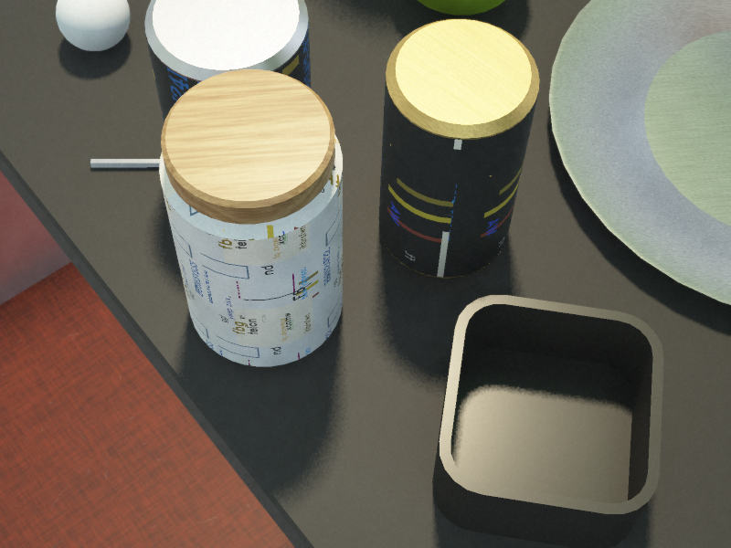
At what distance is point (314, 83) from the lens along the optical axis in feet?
2.197

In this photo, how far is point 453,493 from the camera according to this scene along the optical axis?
51.4 centimetres

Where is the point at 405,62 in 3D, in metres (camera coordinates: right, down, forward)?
(0.017, -0.090, 0.520)

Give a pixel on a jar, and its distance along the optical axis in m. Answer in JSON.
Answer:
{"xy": [256, 214], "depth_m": 0.468}

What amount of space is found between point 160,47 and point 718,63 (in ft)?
1.046

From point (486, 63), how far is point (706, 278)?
0.163 metres

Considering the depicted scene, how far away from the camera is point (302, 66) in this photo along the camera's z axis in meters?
0.559

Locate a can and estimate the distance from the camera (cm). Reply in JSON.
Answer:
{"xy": [453, 144], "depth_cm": 50.9}

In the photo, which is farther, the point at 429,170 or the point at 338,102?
the point at 338,102

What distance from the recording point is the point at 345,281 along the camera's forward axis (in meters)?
0.605

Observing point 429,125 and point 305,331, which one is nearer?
point 429,125

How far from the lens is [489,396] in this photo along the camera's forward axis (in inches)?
22.47

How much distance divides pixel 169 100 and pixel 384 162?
10.3cm

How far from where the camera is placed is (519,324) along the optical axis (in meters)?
0.561

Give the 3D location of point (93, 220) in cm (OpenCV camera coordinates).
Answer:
(-13.9, -2.7, 62.1)

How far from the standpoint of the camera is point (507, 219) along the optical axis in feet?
1.920

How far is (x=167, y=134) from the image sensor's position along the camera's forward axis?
479 mm

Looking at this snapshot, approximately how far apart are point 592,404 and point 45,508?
98.2 centimetres

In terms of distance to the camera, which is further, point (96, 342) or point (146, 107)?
point (96, 342)
